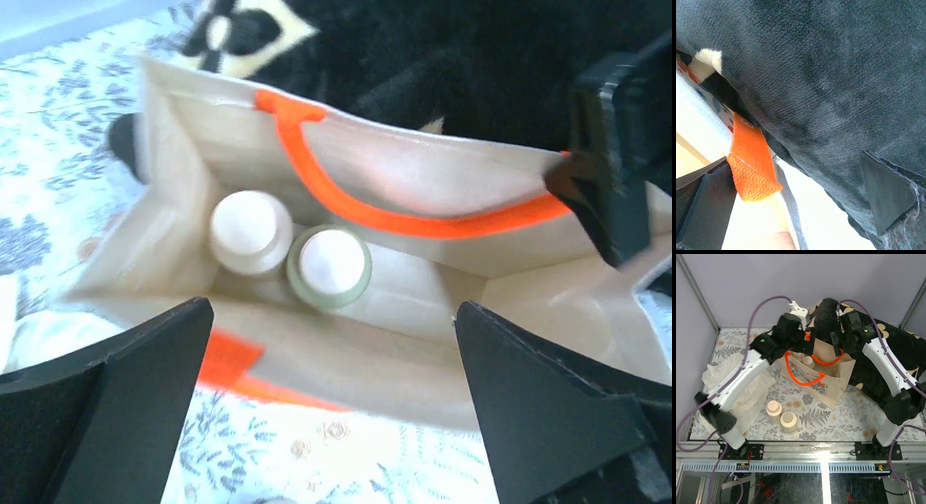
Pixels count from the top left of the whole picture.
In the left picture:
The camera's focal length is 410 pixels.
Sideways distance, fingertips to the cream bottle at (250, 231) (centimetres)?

Left 5.9 cm

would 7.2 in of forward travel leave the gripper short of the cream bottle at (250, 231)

No

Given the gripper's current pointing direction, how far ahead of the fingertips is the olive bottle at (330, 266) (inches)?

About 4.0 in

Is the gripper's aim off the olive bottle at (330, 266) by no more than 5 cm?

No

